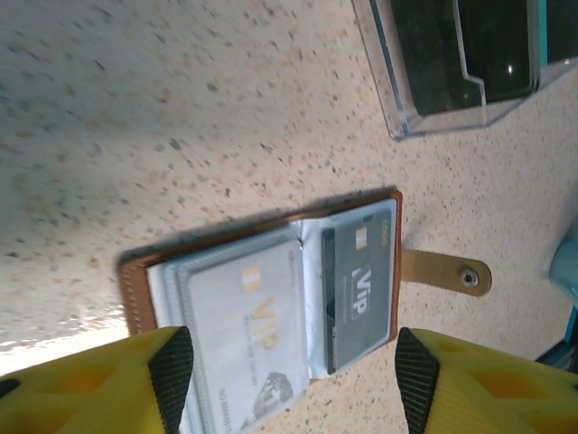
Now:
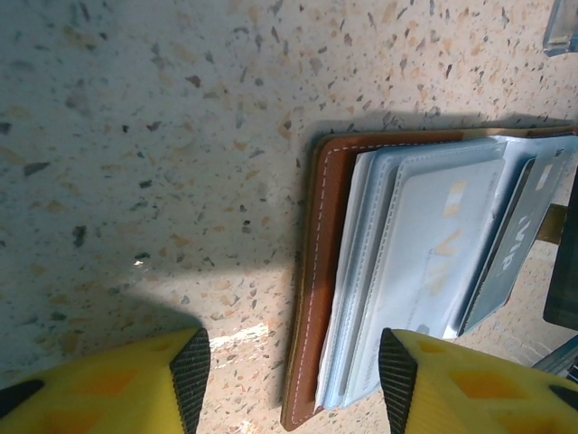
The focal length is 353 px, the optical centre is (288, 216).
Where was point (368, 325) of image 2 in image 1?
[204, 380]
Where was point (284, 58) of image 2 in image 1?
[77, 225]
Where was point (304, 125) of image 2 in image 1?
[108, 256]
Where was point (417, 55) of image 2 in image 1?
[192, 192]
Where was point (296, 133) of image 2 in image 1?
[103, 263]
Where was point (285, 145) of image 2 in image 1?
[97, 272]
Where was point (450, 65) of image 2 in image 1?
[227, 189]
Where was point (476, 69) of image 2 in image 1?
[256, 184]
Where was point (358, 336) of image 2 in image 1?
[200, 390]
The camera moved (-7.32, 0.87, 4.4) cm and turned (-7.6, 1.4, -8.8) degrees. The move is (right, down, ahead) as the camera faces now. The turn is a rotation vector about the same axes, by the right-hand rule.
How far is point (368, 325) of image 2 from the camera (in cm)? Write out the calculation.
Match in image 1: (204, 380)
Lens distortion: small
Without the rotation = (204, 380) rotated by (7.6, -1.4, 8.8) degrees = (179, 313)
Parallax in x = 179 − 368 = -189 px
Pixels from centre = 179 − 288 = -109 px
Depth = (focal length × move right − pixels from centre × move ahead) / parallax = (353 × (-7.32) − (-109) × 4.4) / (-189) = (-2583.96 − (-479.6)) / (-189) = -2104.36 / (-189) = 11.1 cm
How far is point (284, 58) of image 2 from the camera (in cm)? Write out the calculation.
Match in image 1: (77, 225)
Lens distortion: small
Without the rotation = (77, 225) rotated by (7.6, -1.4, 8.8) degrees = (67, 144)
Parallax in x = 67 − 284 = -217 px
Pixels from centre = 67 − 288 = -221 px
Depth = (focal length × move right − pixels from centre × move ahead) / parallax = (353 × (-7.32) − (-221) × 4.4) / (-217) = (-2583.96 − (-972.4)) / (-217) = -1611.56 / (-217) = 7.4 cm
